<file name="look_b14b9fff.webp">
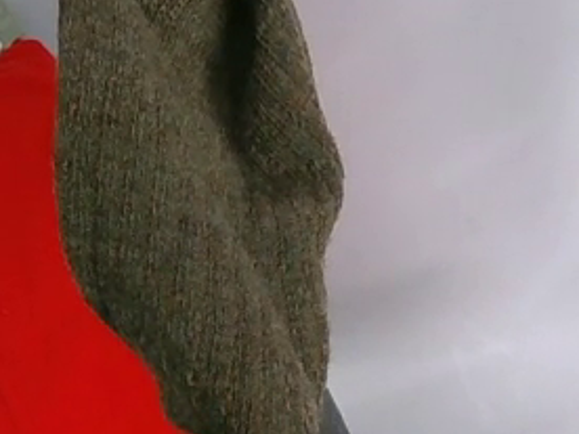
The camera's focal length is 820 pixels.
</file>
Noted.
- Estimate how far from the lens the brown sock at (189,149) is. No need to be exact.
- around 11 centimetres
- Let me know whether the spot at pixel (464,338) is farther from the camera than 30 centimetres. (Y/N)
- Y
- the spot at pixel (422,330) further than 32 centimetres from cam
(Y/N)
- Y
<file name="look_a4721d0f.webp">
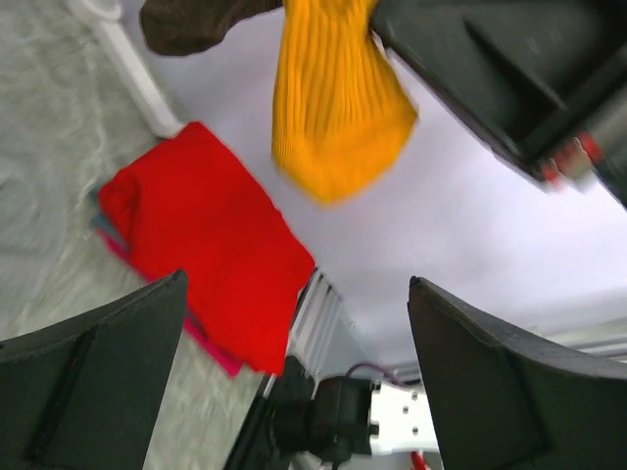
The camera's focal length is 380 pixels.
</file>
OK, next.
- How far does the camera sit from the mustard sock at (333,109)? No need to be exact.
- around 15 centimetres
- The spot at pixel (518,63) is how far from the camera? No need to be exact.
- around 14 centimetres
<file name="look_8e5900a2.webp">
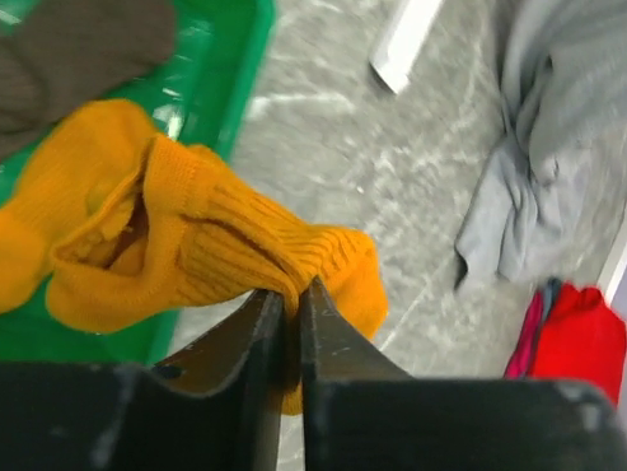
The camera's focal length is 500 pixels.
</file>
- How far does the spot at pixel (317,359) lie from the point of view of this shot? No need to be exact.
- around 8 centimetres
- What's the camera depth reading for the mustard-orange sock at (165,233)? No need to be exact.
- around 15 centimetres
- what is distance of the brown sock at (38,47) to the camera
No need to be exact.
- around 26 centimetres
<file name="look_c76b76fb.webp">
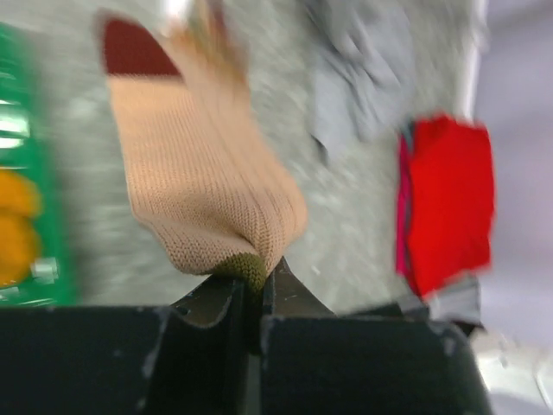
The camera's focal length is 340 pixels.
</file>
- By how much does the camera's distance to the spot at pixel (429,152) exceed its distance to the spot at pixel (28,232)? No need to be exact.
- around 25 centimetres
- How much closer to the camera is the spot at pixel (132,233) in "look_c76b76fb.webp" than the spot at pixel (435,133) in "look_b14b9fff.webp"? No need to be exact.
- 23 centimetres
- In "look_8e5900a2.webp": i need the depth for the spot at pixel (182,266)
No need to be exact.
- around 16 centimetres
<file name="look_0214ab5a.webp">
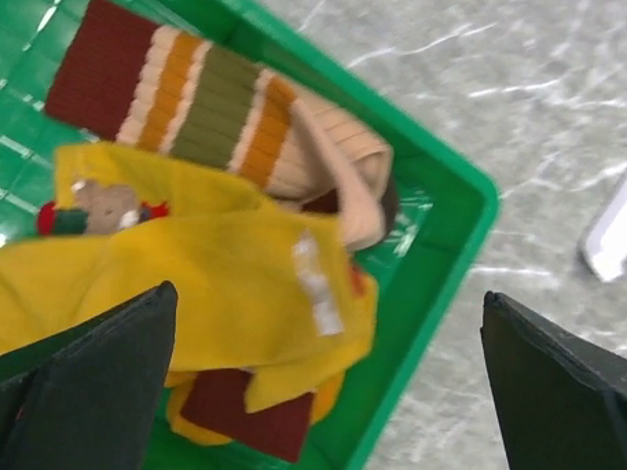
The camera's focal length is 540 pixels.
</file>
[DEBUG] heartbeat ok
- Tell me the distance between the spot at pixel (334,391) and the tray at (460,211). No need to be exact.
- around 14 centimetres
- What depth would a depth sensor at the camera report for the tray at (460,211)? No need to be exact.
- around 34 centimetres
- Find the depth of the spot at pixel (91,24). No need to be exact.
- around 29 centimetres
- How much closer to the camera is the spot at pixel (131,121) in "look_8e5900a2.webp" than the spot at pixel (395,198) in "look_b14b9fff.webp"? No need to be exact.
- 32 centimetres
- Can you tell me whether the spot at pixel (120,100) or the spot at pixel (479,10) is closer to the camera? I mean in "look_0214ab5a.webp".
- the spot at pixel (120,100)
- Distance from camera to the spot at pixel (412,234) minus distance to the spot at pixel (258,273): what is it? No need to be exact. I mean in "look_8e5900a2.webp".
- around 35 centimetres
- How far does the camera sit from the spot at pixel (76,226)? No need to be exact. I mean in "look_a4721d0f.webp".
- around 38 centimetres
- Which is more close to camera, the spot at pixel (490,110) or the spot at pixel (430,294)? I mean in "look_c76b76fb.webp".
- the spot at pixel (430,294)
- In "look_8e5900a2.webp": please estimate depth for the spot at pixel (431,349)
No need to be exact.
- around 53 centimetres
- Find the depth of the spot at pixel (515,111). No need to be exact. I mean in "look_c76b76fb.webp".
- around 66 centimetres
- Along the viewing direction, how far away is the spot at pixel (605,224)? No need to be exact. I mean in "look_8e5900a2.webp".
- around 74 centimetres
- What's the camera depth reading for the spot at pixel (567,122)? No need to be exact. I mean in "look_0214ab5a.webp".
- around 41 centimetres
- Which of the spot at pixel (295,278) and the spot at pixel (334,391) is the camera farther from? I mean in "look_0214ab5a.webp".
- the spot at pixel (334,391)
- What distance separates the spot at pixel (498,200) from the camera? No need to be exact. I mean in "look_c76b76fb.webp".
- around 69 centimetres
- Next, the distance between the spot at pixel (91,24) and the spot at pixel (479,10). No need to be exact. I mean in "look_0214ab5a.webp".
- around 26 centimetres
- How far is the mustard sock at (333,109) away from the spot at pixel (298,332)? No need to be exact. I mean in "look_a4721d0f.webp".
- around 50 centimetres
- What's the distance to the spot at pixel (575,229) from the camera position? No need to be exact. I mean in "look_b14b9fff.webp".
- around 58 centimetres
